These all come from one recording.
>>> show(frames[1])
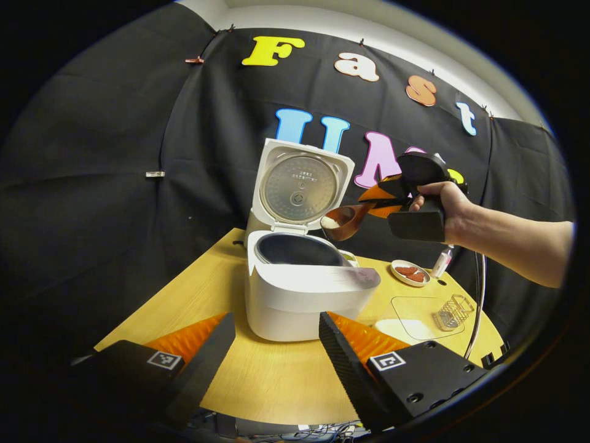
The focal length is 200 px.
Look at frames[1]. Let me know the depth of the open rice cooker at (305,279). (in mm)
approx. 276 millimeters
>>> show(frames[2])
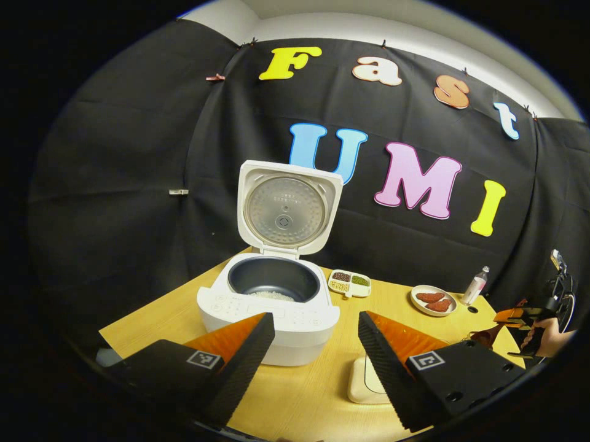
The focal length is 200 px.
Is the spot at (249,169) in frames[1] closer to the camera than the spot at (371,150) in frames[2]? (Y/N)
N
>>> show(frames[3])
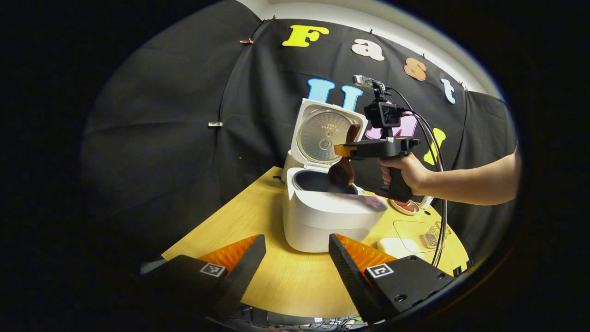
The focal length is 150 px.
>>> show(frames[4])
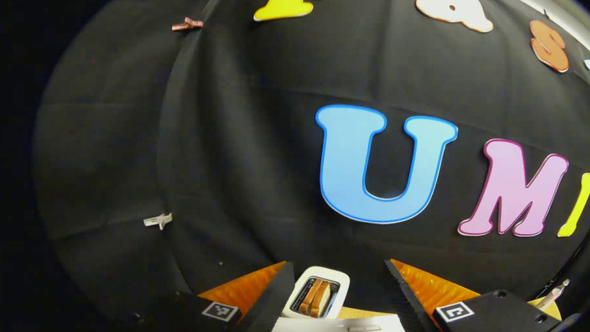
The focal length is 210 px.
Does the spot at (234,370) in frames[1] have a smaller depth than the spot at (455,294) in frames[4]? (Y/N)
N
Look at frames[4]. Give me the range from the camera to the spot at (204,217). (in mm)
approx. 598 millimeters
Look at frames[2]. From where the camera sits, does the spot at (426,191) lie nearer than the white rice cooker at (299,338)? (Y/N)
N
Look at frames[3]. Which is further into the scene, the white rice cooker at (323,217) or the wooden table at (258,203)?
the wooden table
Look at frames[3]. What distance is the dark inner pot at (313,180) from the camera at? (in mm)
approx. 488 millimeters
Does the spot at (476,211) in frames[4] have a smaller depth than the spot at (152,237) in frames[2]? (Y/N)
Y
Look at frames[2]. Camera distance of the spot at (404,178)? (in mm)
approx. 678 millimeters
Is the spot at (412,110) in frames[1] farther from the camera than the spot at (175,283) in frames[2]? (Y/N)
N
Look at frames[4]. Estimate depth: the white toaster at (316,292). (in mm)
approx. 364 millimeters
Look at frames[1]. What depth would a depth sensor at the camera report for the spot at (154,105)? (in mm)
approx. 514 millimeters
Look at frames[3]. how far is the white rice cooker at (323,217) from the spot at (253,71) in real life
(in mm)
approx. 962 millimeters
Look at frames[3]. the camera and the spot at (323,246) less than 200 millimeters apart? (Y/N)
N
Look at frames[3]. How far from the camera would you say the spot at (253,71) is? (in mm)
approx. 697 millimeters
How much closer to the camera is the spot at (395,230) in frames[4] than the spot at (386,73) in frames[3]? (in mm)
149 millimeters
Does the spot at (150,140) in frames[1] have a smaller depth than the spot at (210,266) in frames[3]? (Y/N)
N
